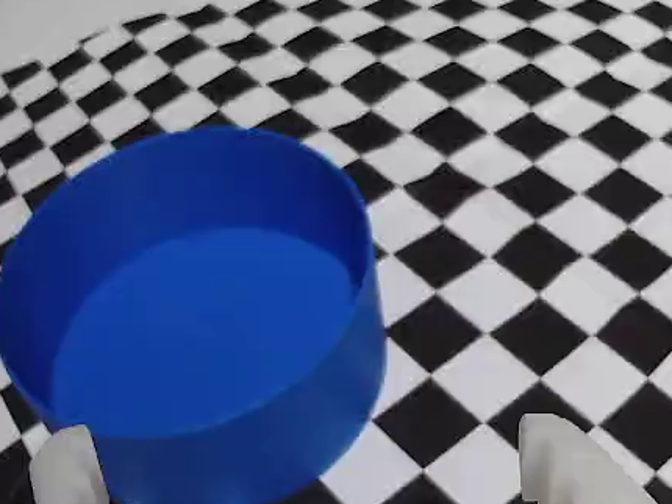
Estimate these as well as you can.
Assess if the point at (x=600, y=222) is at a larger distance from the camera than the point at (x=291, y=501). Yes or no?

yes

Assess if the point at (x=619, y=250) is at a larger distance from the camera than the point at (x=19, y=8). Yes or no?

no

Assess if the point at (x=391, y=203) is at a larger distance from the camera than the point at (x=386, y=429). Yes or no?

yes

